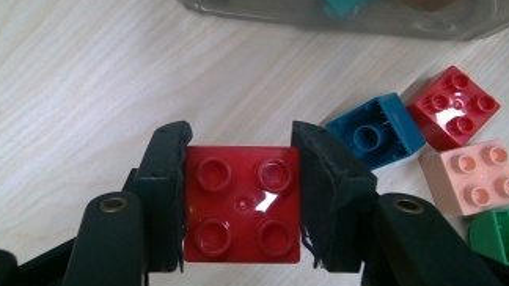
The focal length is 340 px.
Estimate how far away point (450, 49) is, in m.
0.200
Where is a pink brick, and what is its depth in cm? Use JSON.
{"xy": [472, 176], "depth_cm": 16.7}
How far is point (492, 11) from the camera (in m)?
0.181
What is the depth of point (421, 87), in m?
0.190
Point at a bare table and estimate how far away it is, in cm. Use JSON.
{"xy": [21, 63], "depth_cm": 20.7}
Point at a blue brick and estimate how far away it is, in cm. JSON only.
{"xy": [374, 132], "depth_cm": 17.6}
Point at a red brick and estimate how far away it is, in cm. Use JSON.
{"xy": [239, 205], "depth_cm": 9.4}
